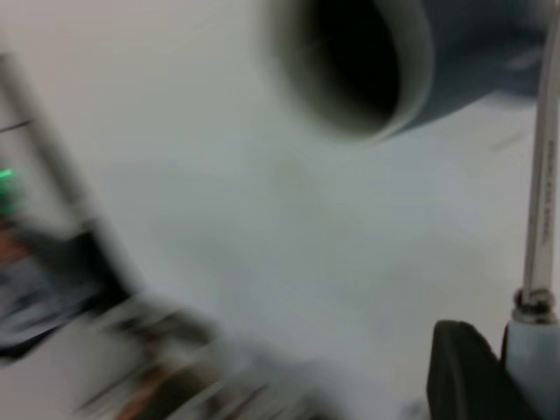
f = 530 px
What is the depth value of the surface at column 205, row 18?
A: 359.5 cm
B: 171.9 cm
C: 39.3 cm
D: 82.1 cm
C
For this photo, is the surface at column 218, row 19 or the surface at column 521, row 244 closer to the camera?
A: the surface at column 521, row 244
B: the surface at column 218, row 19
A
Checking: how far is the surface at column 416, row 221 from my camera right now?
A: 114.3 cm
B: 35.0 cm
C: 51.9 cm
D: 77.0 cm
B
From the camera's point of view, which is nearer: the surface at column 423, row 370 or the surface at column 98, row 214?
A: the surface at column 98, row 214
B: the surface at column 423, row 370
B
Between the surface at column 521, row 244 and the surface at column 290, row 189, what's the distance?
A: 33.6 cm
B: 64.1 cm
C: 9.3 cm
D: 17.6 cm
D
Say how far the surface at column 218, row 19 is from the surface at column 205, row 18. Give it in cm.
1.5 cm
